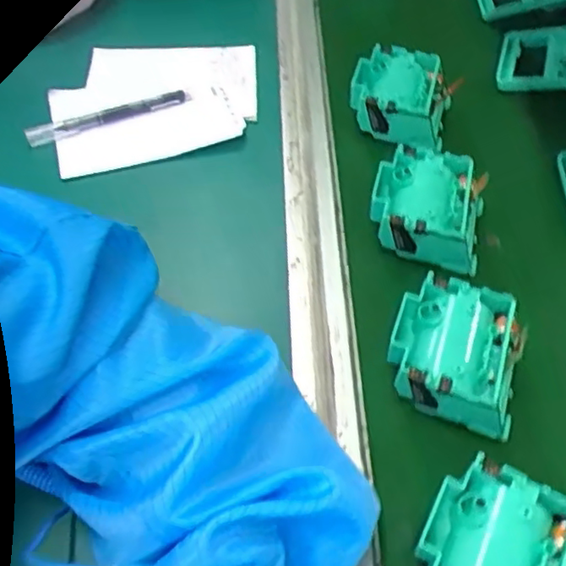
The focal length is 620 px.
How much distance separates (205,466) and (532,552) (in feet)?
0.519

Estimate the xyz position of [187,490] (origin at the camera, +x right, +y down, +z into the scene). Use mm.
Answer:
(-41, 89, 265)

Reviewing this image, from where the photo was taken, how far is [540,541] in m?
0.294

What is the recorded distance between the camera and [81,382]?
0.289m

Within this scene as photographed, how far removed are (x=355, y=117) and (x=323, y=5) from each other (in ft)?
1.046

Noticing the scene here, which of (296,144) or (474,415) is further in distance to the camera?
(296,144)

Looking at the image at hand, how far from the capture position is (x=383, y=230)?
1.393ft

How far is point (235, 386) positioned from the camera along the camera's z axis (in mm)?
309

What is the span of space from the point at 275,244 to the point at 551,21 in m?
0.364

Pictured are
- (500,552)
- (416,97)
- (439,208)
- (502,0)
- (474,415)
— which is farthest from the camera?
(502,0)

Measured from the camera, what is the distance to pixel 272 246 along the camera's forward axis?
1.733 feet

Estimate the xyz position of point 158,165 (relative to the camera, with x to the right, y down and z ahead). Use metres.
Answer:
(-0.100, -0.095, 0.498)

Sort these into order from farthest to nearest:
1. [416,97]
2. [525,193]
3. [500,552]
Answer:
[525,193], [416,97], [500,552]

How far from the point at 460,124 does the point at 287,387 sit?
0.361 meters

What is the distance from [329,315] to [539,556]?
0.180m

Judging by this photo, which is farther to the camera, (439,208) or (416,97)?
(416,97)

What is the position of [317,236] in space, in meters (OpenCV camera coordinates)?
(0.025, -0.034, 0.451)

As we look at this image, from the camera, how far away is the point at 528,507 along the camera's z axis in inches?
11.91

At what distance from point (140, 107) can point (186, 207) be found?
0.097 m

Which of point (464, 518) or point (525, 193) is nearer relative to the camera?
point (464, 518)

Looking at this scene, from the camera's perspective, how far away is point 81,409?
28.9 cm

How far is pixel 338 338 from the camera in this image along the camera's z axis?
396 mm

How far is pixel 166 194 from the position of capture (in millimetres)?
513
